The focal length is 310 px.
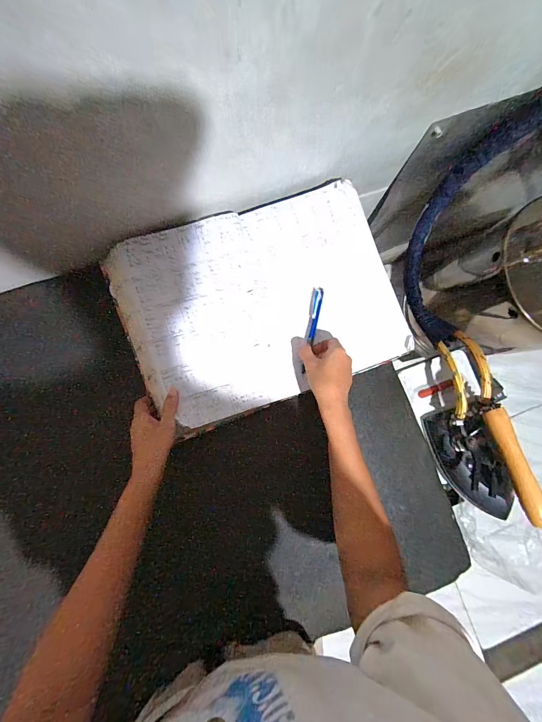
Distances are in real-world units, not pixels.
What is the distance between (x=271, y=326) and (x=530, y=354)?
4.525ft

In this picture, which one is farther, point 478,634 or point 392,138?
point 478,634

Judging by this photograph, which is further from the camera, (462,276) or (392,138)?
(462,276)

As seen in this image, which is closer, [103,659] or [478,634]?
[103,659]

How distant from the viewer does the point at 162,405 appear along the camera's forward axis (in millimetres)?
452

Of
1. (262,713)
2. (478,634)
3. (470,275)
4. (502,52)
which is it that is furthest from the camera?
(478,634)

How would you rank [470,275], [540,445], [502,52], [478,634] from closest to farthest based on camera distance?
1. [502,52]
2. [470,275]
3. [478,634]
4. [540,445]

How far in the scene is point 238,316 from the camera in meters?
0.485

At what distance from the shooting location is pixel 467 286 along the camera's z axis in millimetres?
1064

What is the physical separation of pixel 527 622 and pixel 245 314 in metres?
1.713

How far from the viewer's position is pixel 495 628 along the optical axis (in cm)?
124.2

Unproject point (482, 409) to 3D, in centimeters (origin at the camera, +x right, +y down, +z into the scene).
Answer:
(34.5, 7.9, 50.2)

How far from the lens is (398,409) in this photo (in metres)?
0.517

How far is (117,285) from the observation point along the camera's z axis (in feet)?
1.540

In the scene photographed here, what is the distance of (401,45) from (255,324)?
368mm

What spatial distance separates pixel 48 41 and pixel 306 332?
550 mm

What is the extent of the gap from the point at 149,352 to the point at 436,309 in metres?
1.112

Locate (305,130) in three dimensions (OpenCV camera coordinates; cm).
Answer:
(4.5, -30.3, 40.6)

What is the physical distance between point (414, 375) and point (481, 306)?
2.265 ft

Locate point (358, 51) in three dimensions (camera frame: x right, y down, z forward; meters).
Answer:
(0.094, -0.333, 0.333)

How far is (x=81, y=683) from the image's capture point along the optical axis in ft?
0.967

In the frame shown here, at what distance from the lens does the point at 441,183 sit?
638 millimetres

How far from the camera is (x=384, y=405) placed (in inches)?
20.44
